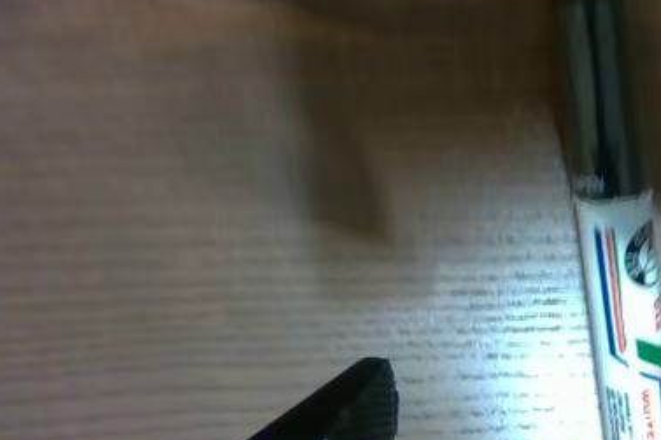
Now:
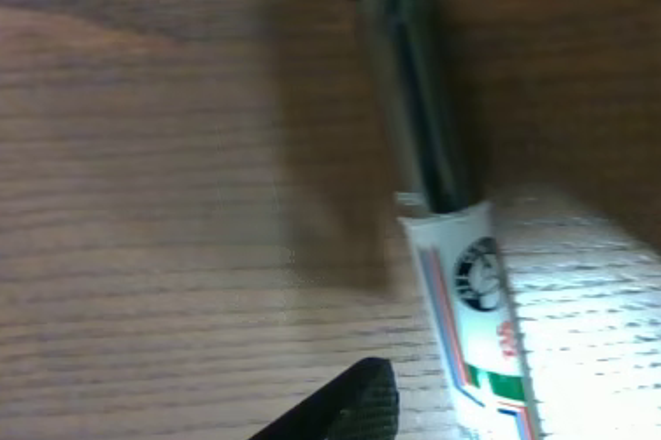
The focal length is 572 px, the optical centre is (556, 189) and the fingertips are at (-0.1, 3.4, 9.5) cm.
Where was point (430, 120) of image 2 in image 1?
[612, 113]
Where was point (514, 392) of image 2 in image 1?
[658, 359]
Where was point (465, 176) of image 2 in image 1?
[637, 164]
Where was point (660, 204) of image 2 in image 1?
out of view
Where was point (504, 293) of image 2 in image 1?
[658, 271]
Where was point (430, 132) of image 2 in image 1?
[611, 124]
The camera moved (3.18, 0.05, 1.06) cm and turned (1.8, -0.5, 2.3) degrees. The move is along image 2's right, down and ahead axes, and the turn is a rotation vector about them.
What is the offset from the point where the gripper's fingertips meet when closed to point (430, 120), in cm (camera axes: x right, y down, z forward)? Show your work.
Match in image 1: (612, 113)
Lens distortion: small
Without the rotation = (612, 113) rotated by (-1.8, 0.5, -2.3) degrees = (614, 129)
Parallax in x = 614 - 430 = 184 px
Pixels from centre = 614 - 556 = 58 px
Depth = (focal length * move right - pixels from centre * move ahead) / parallax = (572 * 3.18 - 58 * 1.06) / 184 = (1818.96 - 61.48) / 184 = 1757.48 / 184 = 9.6 cm
Right of the camera = (x - centre x) * depth / focal length = (430 - 556) * 9.6 / 572 = -2.1 cm
Down from the camera = (y - centre y) * depth / focal length = (120 - 189) * 9.6 / 572 = -1.2 cm
Offset = (right, down, depth) - fingertips = (-2.1, -1.2, 9.6) - (-0.1, 3.4, 9.5) = (-2.0, -4.6, 0.1) cm
Would the fingertips close on that exact spot? no
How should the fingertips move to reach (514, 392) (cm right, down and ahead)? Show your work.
Match in image 1: (658, 359)
Lens distortion: small
Without the rotation = (658, 359) rotated by (-1.8, 0.5, -2.3) degrees = (671, 375)
Parallax in x = 671 - 514 = 157 px
Pixels from centre = 671 - 556 = 115 px
Depth = (focal length * move right - pixels from centre * move ahead) / parallax = (572 * 3.18 - 115 * 1.06) / 157 = (1818.96 - 121.9) / 157 = 1697.06 / 157 = 10.8 cm
Right of the camera = (x - centre x) * depth / focal length = (514 - 556) * 10.8 / 572 = -0.8 cm
Down from the camera = (y - centre y) * depth / focal length = (392 - 189) * 10.8 / 572 = 3.8 cm
Offset = (right, down, depth) - fingertips = (-0.8, 3.8, 10.8) - (-0.1, 3.4, 9.5) = (-0.7, 0.4, 1.3) cm
Would the fingertips close on that exact spot? maybe
